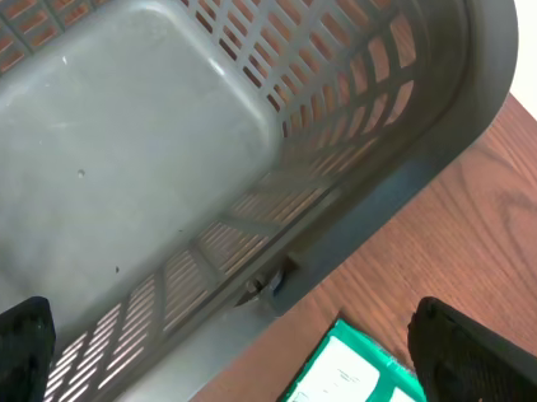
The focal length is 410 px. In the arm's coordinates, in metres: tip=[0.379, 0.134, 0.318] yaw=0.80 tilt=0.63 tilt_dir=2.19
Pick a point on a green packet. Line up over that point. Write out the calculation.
Green packet: at (350, 372)
Where the gripper would land: (186, 260)
Gap right in the picture ≈ 0.163 m
Gap up in the picture ≈ -0.109 m
Picture right, in the arm's axes = (cos(yaw), sin(yaw)) = (cos(0.80), sin(0.80)) = (0.697, 0.717)
Picture up, in the arm's axes = (-sin(yaw), cos(yaw)) = (-0.717, 0.697)
Move = gap right × picture right + gap up × picture up = 0.163 × (0.697, 0.717) + (-0.109) × (-0.717, 0.697) = (0.192, 0.041) m
Target = tip + move = (0.379, 0.134) + (0.192, 0.041) = (0.571, 0.175) m
Length of the move = √(0.192² + 0.041²) = 0.196 m
Already lined up (within 0.02 m)? 0.196 ≥ 0.02, so no
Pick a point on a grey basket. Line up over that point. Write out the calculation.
Grey basket: at (107, 173)
Where the gripper would land: (186, 260)
Gap right in the picture ≈ -0.079 m
Gap up in the picture ≈ 0.083 m
Picture right, in the arm's axes = (cos(yaw), sin(yaw)) = (cos(0.80), sin(0.80)) = (0.697, 0.717)
Picture up, in the arm's axes = (-sin(yaw), cos(yaw)) = (-0.717, 0.697)
Move = gap right × picture right + gap up × picture up = -0.079 × (0.697, 0.717) + 0.083 × (-0.717, 0.697) = (-0.115, 0.001) m
Target = tip + move = (0.379, 0.134) + (-0.115, 0.001) = (0.264, 0.135) m
Length of the move = √((-0.115)² + 0.001²) = 0.115 m
Already lined up (within 0.02 m)? 0.115 ≥ 0.02, so no
